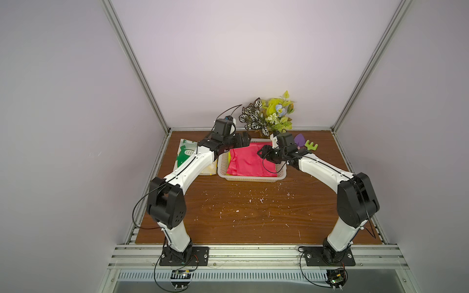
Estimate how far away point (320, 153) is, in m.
1.10
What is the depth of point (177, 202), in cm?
45.9
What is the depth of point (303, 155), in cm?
65.3
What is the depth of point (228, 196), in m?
0.93
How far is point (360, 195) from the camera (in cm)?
52.3
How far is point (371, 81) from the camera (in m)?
0.93
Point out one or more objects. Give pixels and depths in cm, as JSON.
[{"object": "aluminium front rail", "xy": [289, 256], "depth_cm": 76.0}]
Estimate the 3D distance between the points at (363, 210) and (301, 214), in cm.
41.9
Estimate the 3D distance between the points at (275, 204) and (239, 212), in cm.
18.5
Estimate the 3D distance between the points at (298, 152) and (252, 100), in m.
0.45
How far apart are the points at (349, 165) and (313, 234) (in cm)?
53.0
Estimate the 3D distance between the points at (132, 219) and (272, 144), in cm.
60.1
